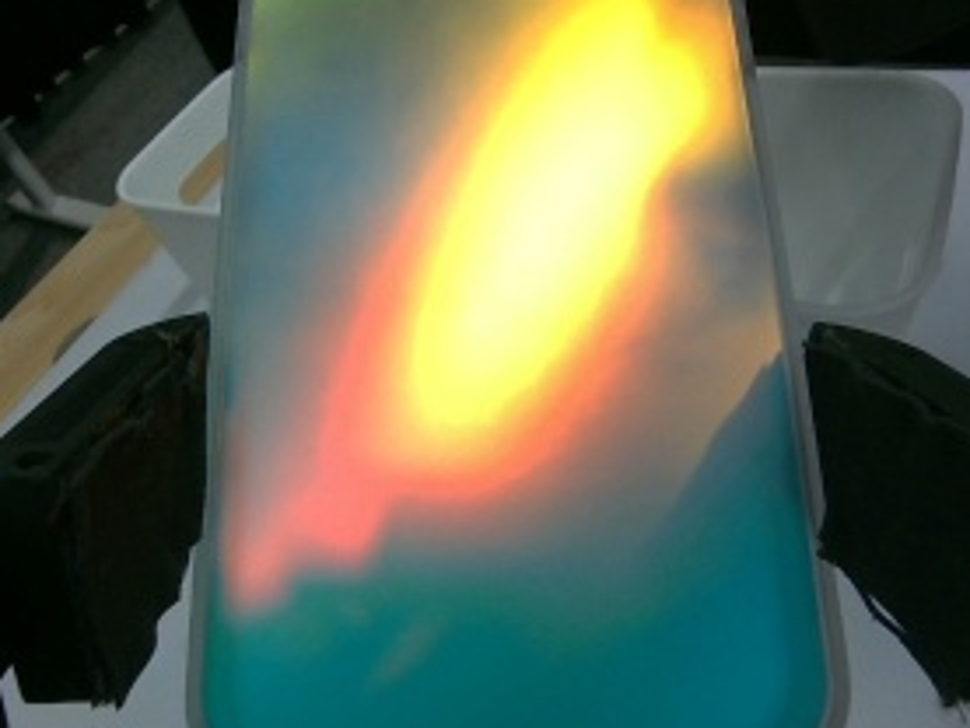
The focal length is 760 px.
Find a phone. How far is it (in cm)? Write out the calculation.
Pixel: (509, 575)
Edge pixels: (215, 339), (782, 339)
Size in the image = 782 - 215 = 567 px
Physical size ≈ 6.6 cm
Distance = focal length * physical size / size in the image = 760 * 6.6 / 567 = 8.8 cm
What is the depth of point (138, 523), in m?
0.07
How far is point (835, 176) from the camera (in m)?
0.25
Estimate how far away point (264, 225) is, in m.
0.09
